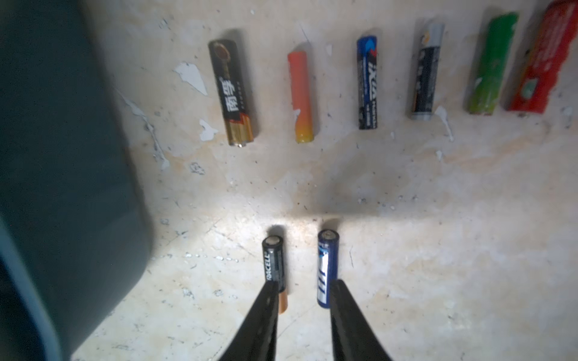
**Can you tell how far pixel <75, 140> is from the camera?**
It's 9.0 cm away.

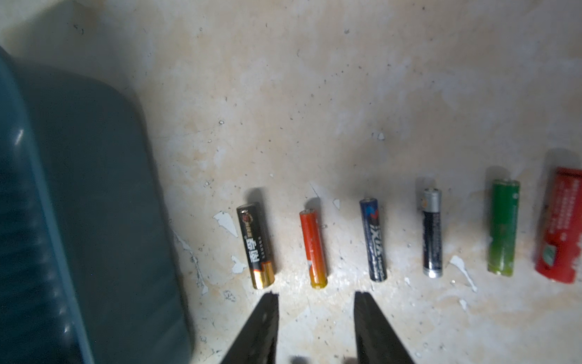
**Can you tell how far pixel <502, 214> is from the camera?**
It's 10.6 cm away.

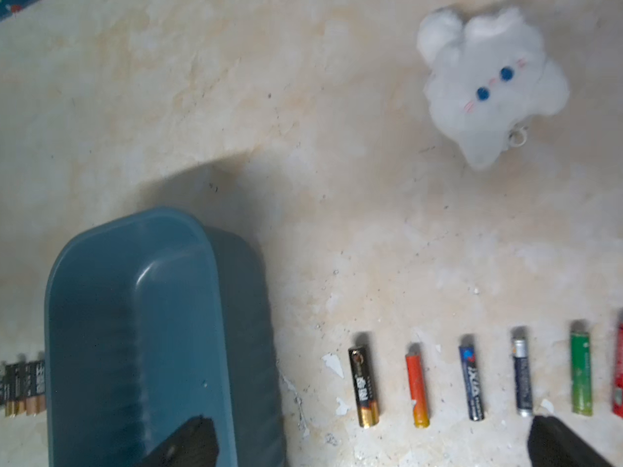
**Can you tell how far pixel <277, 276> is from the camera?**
It's 27.3 cm away.

